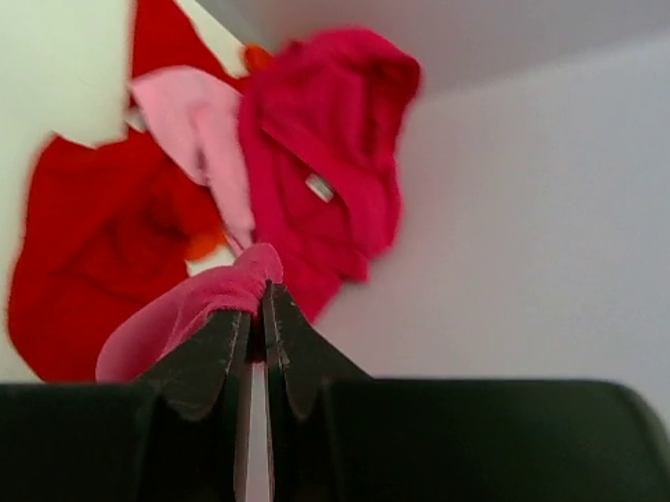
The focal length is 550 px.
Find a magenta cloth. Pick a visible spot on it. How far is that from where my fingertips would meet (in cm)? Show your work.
Where the fingertips would meet: pixel (256, 292), depth ≈ 14.9 cm
Magenta cloth: pixel (323, 111), depth ≈ 53.3 cm
Ahead = object depth - fingertip depth = 53.3 - 14.9 = 38.4 cm
Right of the fingertips ≈ 6.6 cm
Down from the fingertips ≈ -12.3 cm
Total distance = sqrt(ahead^2 + right^2 + down^2) = sqrt(38.4^2 + 6.6^2 + (-12.3)^2) = 40.9 cm
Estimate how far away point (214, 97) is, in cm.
53.7
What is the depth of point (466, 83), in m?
0.63
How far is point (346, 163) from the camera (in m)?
0.56
